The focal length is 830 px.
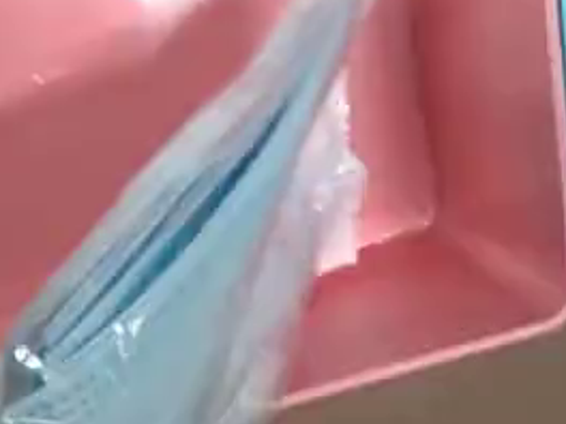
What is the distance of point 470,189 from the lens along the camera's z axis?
358mm

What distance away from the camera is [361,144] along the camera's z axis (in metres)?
0.382

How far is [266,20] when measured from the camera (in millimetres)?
360

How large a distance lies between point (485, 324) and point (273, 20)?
0.497 ft

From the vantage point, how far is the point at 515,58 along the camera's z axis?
0.300 metres

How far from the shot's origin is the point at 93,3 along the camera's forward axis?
0.341 meters

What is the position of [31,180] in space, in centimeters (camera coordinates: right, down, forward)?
(-10.9, -1.4, 35.2)

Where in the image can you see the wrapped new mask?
[172,294]

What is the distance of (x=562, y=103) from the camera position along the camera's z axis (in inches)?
11.28

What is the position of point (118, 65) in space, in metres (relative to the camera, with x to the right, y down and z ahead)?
(-0.069, -0.061, 0.349)

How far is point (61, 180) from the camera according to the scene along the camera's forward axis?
0.355 metres

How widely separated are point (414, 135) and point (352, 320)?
96 mm

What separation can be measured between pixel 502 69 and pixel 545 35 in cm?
2.9

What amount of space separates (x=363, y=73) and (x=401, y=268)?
0.086 m

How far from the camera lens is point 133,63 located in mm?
350
